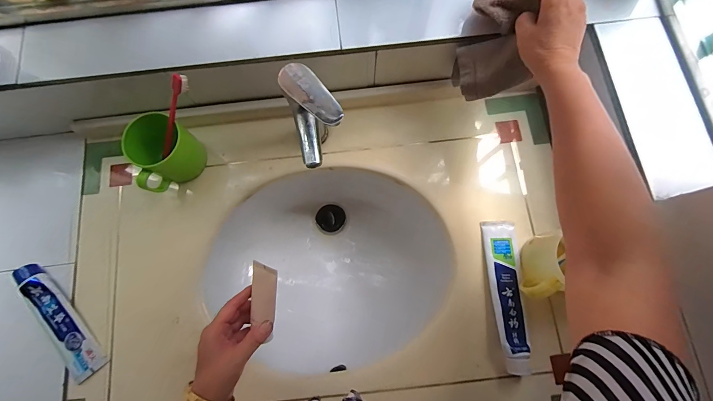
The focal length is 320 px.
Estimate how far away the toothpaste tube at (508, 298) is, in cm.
47.3
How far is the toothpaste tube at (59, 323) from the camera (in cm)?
47.6
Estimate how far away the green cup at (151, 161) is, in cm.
50.8
